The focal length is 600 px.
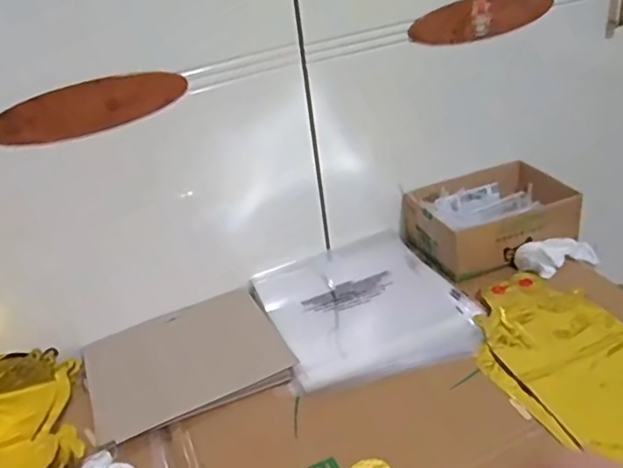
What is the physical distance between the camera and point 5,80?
2.241 ft

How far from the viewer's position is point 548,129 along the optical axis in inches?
50.57

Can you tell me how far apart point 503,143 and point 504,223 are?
67.2 cm

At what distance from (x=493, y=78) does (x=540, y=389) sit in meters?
0.888

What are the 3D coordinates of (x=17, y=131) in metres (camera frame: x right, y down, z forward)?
(-0.284, -0.099, 0.575)

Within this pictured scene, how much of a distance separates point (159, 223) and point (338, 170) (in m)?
0.227

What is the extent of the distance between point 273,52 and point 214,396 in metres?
0.373

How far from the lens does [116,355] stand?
67.5 cm

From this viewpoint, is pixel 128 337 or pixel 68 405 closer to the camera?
pixel 68 405

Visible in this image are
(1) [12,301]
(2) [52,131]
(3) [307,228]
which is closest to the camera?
(2) [52,131]

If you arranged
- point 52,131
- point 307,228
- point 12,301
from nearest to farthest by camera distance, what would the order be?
1. point 52,131
2. point 12,301
3. point 307,228

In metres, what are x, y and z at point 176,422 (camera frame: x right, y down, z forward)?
(-0.132, 0.184, 0.583)

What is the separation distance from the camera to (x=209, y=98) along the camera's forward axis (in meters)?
0.675

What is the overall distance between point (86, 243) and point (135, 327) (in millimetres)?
117

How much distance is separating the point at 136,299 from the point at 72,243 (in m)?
0.099

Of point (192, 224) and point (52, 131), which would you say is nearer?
point (52, 131)

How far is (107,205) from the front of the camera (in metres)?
0.677

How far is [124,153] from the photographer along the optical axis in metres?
0.666

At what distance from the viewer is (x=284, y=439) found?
55.0cm

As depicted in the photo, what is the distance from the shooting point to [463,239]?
709mm

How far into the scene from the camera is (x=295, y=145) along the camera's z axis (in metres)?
0.713

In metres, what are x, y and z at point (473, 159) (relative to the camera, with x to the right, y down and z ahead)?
(0.370, -0.169, 1.358)

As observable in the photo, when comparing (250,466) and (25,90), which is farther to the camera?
(25,90)
